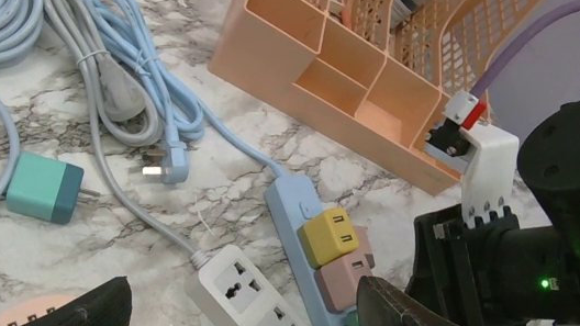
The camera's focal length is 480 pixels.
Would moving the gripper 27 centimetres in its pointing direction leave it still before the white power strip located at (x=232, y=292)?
no
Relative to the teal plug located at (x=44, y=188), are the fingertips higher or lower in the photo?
lower
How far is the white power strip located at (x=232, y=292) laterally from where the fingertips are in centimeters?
left: 1.9 centimetres
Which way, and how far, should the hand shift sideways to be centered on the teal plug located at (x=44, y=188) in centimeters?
left: 15.1 centimetres
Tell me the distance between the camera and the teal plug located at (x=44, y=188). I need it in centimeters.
34.1 centimetres
